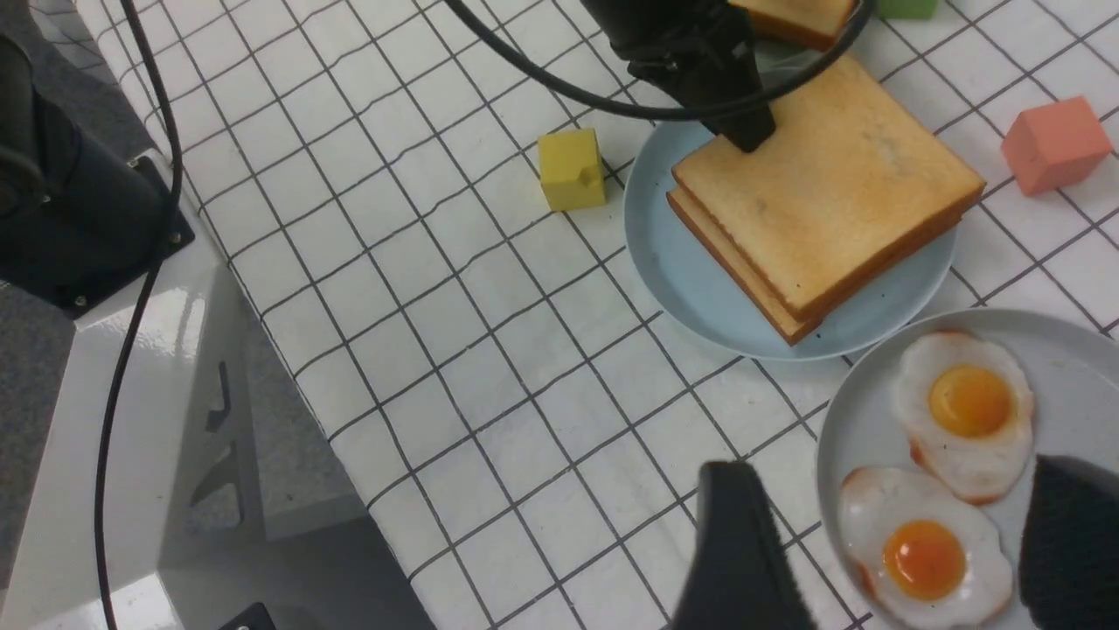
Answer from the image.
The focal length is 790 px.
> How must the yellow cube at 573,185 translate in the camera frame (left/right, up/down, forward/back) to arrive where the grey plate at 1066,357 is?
Right: 261 millimeters / down: 101 millimeters / back: 54 millimeters
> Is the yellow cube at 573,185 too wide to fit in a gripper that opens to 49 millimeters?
No
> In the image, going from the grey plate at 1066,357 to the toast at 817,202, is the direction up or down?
Up
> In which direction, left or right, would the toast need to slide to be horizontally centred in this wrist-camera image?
Left
